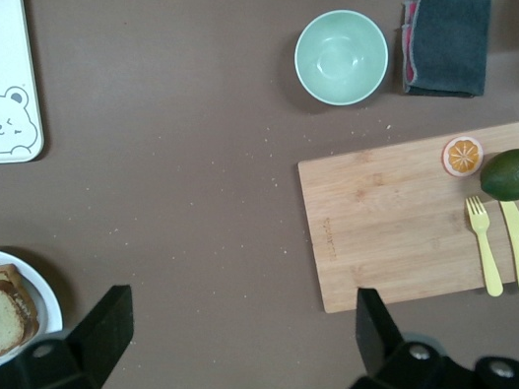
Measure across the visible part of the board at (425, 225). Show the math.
True span ≈ 24.0 cm
Endpoints: (411, 142), (438, 295)
Apparent span = √((438 − 411)² + (295 − 142)²) = 155 px
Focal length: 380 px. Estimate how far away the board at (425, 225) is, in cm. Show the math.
Distance from the camera = focal length × true span / apparent span = 380 × 24.0 / 155 = 58.8 cm
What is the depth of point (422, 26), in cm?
52.0
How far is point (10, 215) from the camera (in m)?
0.595
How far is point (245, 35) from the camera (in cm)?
54.7
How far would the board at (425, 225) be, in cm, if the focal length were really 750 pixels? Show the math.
Distance from the camera = focal length × true span / apparent span = 750 × 24.0 / 155 = 116.1 cm
